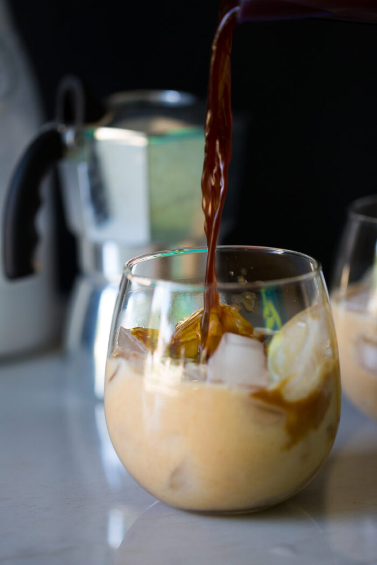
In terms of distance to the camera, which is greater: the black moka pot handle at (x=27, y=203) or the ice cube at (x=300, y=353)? the black moka pot handle
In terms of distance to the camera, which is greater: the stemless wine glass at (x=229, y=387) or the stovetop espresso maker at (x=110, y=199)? the stovetop espresso maker
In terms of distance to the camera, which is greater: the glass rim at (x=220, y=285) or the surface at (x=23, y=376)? the surface at (x=23, y=376)
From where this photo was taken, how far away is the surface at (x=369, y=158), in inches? 29.8 inches
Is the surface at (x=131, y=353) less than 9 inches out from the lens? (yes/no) no
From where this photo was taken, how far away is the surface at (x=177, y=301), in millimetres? 438 millimetres
